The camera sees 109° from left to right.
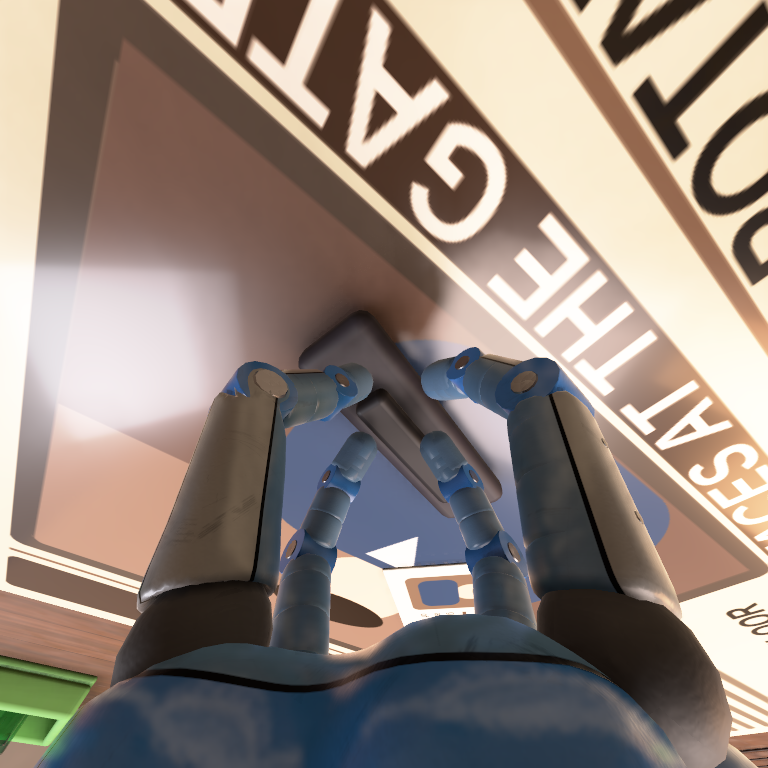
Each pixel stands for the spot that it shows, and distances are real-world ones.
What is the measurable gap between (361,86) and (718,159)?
161 millimetres

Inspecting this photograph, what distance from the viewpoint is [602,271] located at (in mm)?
144

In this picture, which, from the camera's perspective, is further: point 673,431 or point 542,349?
point 673,431

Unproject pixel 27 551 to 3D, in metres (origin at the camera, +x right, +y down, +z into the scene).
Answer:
(-0.406, 0.191, 0.307)

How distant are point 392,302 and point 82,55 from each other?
0.16m

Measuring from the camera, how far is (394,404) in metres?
0.15

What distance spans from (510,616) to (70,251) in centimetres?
26.5

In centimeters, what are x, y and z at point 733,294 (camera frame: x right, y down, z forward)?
(19.2, -4.9, 14.8)

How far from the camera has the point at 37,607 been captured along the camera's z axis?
0.40m

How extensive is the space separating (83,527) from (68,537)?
34 mm

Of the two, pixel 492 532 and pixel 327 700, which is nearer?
pixel 327 700

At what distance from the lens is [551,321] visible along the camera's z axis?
0.519ft

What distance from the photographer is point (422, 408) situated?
16.5 centimetres

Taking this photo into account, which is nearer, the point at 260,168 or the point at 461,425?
the point at 260,168

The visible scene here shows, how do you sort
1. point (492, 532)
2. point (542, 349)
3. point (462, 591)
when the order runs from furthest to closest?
point (462, 591), point (542, 349), point (492, 532)

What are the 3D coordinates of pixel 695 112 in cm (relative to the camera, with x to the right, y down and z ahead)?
(13.1, -11.4, 11.3)

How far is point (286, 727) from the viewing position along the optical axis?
2.7cm

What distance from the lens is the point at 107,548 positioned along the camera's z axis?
0.978ft

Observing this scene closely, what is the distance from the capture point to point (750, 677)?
16.82 inches

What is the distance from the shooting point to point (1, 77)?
11.4 cm

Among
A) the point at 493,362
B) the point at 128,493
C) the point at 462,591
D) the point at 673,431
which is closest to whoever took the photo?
the point at 493,362

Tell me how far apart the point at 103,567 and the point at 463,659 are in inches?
19.30

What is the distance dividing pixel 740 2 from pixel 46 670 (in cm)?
113.8
